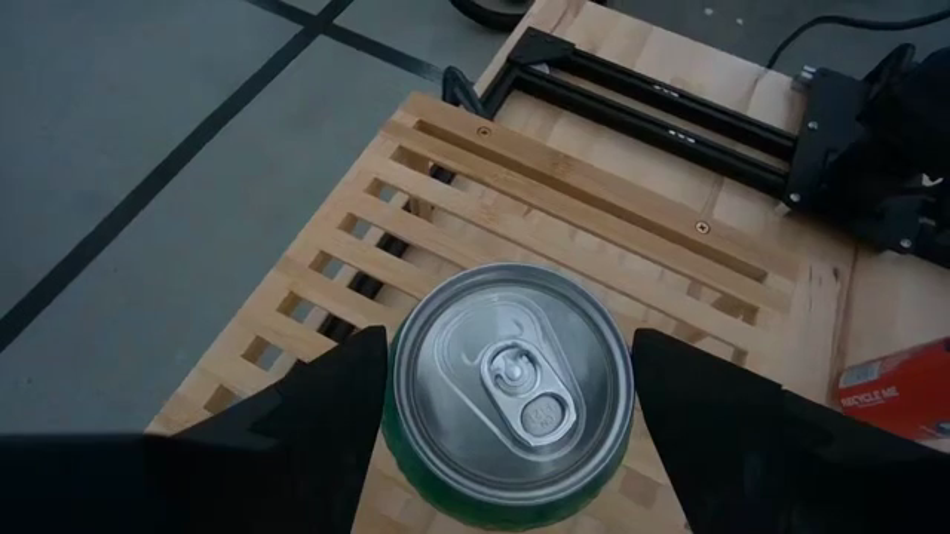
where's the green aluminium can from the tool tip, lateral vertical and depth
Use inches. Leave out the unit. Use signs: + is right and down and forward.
-0.1, 0.3, -0.4
